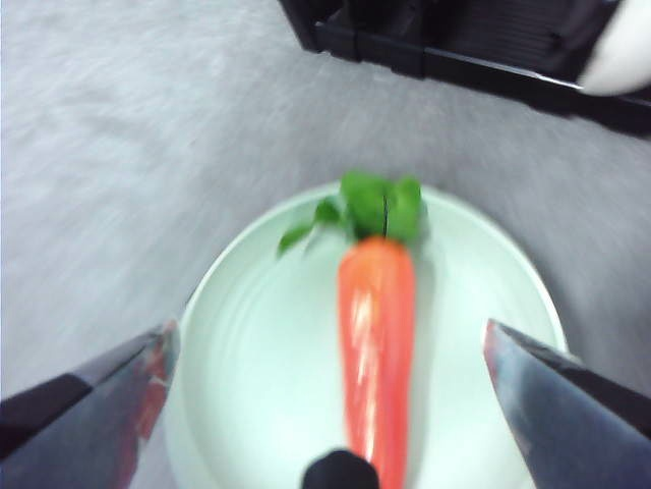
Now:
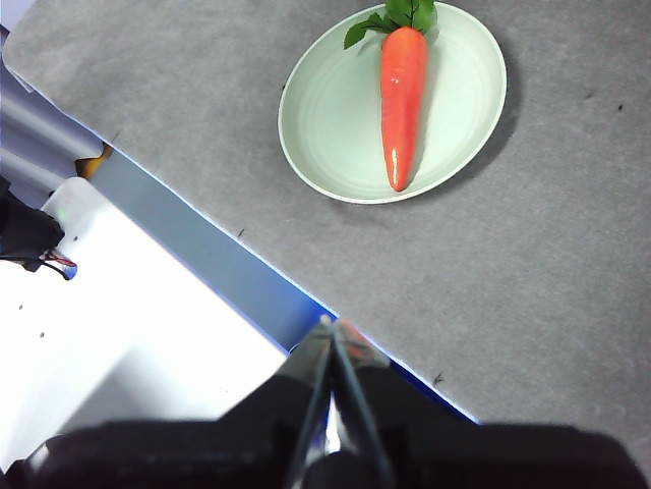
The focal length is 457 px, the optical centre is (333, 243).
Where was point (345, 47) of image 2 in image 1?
[281, 252]
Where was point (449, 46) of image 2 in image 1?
[450, 255]
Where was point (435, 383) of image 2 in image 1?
out of view
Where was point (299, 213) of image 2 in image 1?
out of view
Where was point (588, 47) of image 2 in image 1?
out of view
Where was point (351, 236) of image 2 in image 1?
out of view
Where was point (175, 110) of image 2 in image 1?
[25, 326]
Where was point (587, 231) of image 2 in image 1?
out of view
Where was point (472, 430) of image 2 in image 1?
on the gripper
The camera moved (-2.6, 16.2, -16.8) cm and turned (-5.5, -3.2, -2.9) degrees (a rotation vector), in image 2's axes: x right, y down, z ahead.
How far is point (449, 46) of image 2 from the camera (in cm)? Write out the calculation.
Match in image 1: (450, 255)
Lens distortion: small
Without the rotation = (450, 255) rotated by (5.5, 3.2, 2.9) degrees = (478, 218)
Parallax in y = 218 - 46 = 172 px
Pixels from centre = 218 - 243 = -25 px
Depth = (focal length * move down - pixels from centre * move ahead) / parallax = (457 * 16.2 - (-25) * (-16.8)) / 172 = (7403.4 - 420) / 172 = 6983.4 / 172 = 40.6 cm
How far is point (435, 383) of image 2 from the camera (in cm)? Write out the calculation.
Match in image 1: out of view, so can't triangulate
Estimated depth: about 33.1 cm
